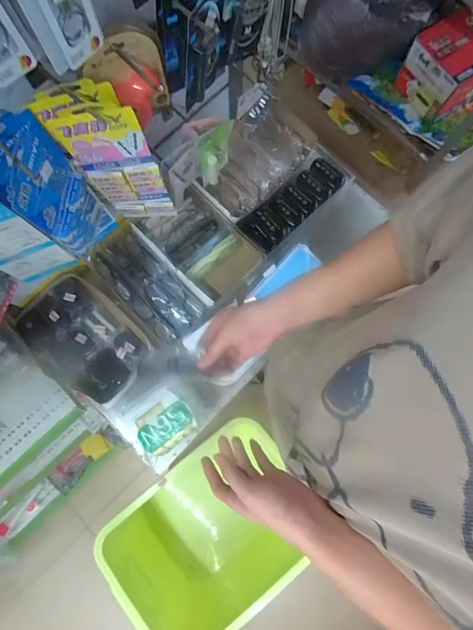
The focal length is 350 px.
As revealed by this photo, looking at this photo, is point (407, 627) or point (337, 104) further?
point (337, 104)

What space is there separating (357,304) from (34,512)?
1346 mm

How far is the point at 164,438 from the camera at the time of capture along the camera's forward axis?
654mm

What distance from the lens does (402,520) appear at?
28.6cm

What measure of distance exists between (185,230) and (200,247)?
0.05m

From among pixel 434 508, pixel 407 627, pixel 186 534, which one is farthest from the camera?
pixel 186 534

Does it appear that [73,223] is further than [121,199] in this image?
No

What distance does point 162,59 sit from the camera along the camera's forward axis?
0.46 meters

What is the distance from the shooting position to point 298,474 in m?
0.51

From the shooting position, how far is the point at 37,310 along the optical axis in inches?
29.04

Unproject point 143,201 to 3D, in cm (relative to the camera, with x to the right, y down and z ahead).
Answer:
(-15.8, -19.2, 58.5)

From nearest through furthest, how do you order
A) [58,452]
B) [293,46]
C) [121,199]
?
[121,199] < [58,452] < [293,46]

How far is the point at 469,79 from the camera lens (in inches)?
52.96

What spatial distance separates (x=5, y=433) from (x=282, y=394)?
61.3 cm

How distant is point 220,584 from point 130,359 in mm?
780

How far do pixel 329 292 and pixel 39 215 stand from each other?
37.5cm

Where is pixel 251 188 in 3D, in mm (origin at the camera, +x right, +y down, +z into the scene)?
(35, -296, 812)

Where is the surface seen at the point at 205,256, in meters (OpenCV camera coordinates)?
(-0.071, -0.132, 0.787)

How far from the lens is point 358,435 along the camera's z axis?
34.1 cm

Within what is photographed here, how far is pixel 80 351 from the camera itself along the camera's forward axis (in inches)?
29.45

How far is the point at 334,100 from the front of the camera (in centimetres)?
161.6

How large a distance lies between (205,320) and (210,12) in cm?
50.5

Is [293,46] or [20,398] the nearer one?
[20,398]
